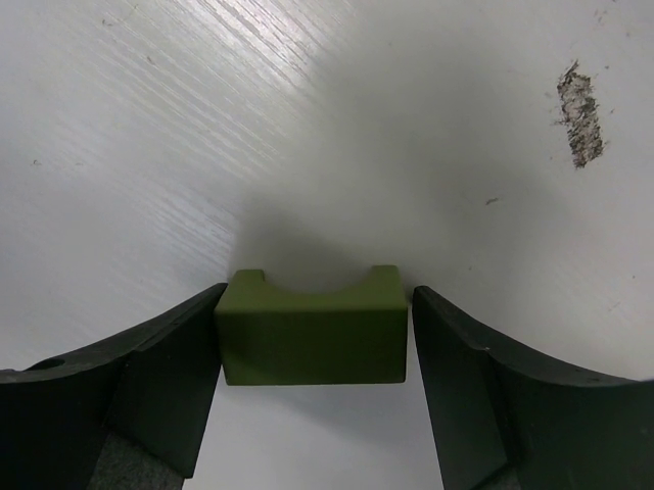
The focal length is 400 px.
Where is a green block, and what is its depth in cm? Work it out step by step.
Position in the image: (282, 337)
Endpoints: (217, 330), (406, 323)
Apparent size = √((406 − 217)² + (330 − 323)²) = 189 px
Real size ≈ 5.9 cm
Depth = focal length × real size / apparent size = 400 × 5.9 / 189 = 12.5 cm
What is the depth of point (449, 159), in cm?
13.1
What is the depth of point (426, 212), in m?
0.138
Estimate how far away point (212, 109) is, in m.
0.128
